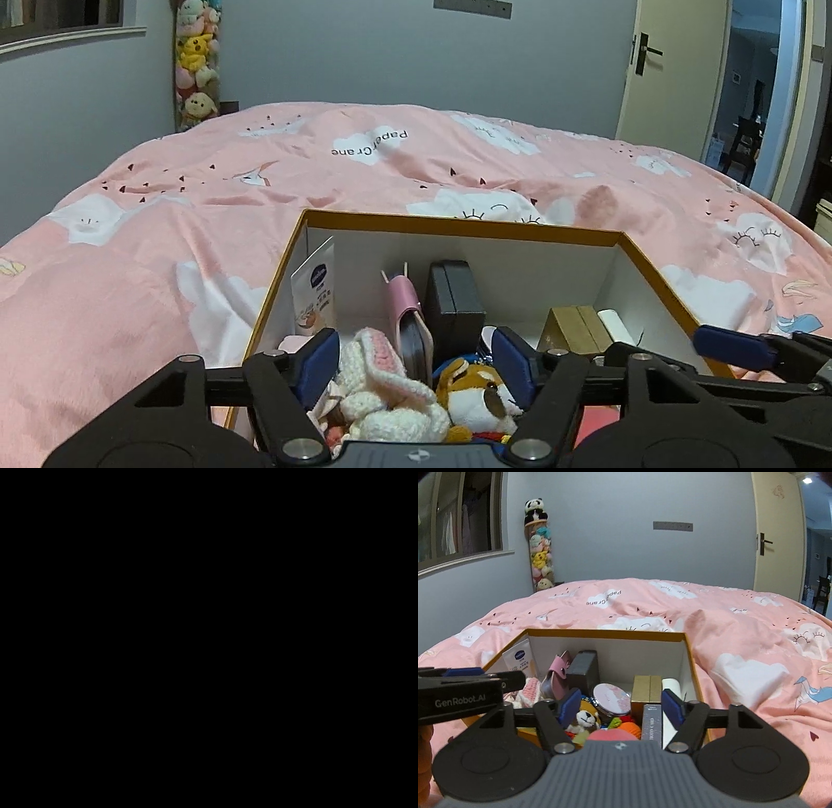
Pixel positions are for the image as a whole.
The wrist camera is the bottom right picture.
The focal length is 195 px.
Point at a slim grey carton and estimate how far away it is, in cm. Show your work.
Pixel: (652, 724)
Endpoints: (641, 725), (662, 725)
Apparent size = 662 - 641 = 21 px
Physical size ~ 2.5 cm
Distance = focal length * physical size / apparent size = 195 * 2.5 / 21 = 23.2 cm
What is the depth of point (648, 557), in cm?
195.8
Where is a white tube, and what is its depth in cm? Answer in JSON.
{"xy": [520, 662], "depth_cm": 30.6}
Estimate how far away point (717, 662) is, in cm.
30.9
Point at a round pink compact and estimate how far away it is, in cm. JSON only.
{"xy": [612, 699], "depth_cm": 30.2}
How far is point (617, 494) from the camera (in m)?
1.650
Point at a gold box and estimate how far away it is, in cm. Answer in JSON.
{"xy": [647, 692], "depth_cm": 27.2}
